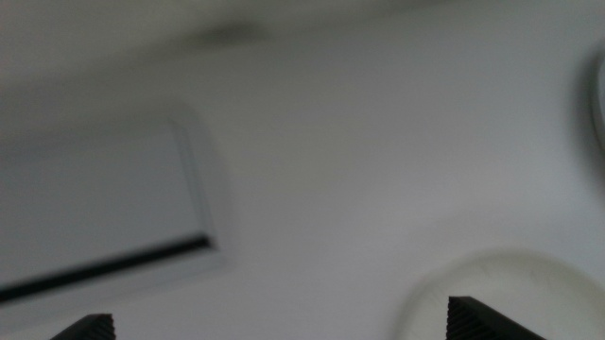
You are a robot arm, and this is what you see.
depth of the white bowl at (501, 297) ... 29.8 centimeters
spatial distance the point at (375, 52) to the white bowl at (501, 297) ... 21.1 centimeters
viewer distance to the point at (46, 78) ... 33.2 centimeters
spatial distance the point at (260, 91) to the point at (46, 78) ... 16.4 centimeters
the point at (375, 52) depth value ... 35.8 centimeters
